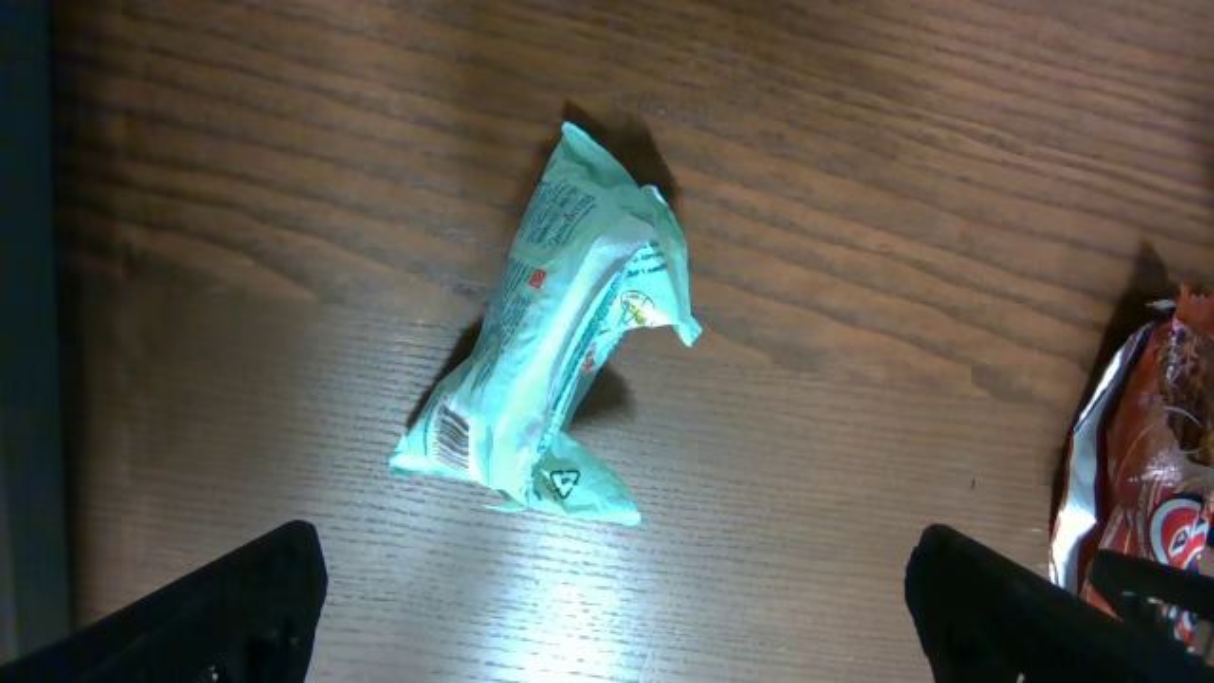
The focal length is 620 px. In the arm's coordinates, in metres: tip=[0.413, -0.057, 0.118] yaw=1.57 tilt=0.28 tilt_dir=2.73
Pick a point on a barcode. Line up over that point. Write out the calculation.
Barcode: pixel (452, 425)
Spot straight below the gripper: (575, 405)
Offset right in the image ≈ -0.036 m
Offset up in the image ≈ -0.009 m
Image right, in the arm's axes = (cos(yaw), sin(yaw)) = (cos(1.57), sin(1.57)) = (0.001, 1.000)
Image up, in the arm's axes = (-sin(yaw), cos(yaw)) = (-1.000, 0.001)
Move = offset right · image right + offset up · image up = -0.036 · (0.001, 1.000) + (-0.009) · (-1.000, 0.001) = (0.009, -0.036) m
New position = tip + move = (0.413, -0.057) + (0.009, -0.036) = (0.422, -0.093) m
Distance to move = √(0.009² + (-0.036)²) = 0.037 m
Already lined up (within 0.02 m)? 0.037 ≥ 0.02, so no
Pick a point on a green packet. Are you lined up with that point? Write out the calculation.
Green packet: pixel (592, 285)
Spot straight below the gripper: (575, 405)
Offset right in the image ≈ 0.005 m
Offset up in the image ≈ 0.033 m
Image right, in the arm's axes = (cos(yaw), sin(yaw)) = (cos(1.57), sin(1.57)) = (0.001, 1.000)
Image up, in the arm's axes = (-sin(yaw), cos(yaw)) = (-1.000, 0.001)
Move = offset right · image right + offset up · image up = 0.005 · (0.001, 1.000) + 0.033 · (-1.000, 0.001) = (-0.033, 0.005) m
New position = tip + move = (0.413, -0.057) + (-0.033, 0.005) = (0.380, -0.052) m
Distance to move = √((-0.033)² + 0.005²) = 0.033 m
Lined up (within 0.02 m)? 0.033 ≥ 0.02, so no
